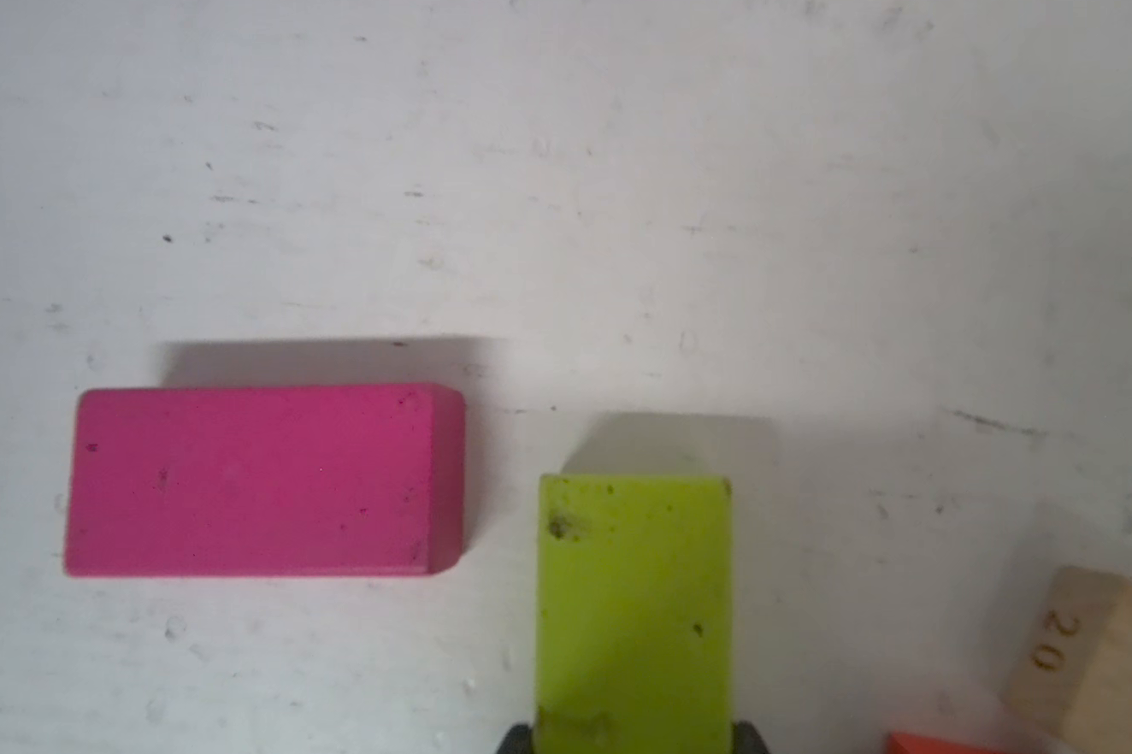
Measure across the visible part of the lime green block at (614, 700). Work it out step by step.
Real span ≈ 2.9 cm
Edge pixels: (534, 700), (730, 700)
Span in the image = 730 - 534 = 196 px
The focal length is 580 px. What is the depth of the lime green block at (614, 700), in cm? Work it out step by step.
Depth = focal length * real span / span in the image = 580 * 2.9 / 196 = 8.6 cm
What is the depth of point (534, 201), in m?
0.107
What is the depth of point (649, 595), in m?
0.086
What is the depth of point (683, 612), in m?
0.086
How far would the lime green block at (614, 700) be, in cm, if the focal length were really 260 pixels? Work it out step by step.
Depth = focal length * real span / span in the image = 260 * 2.9 / 196 = 3.8 cm
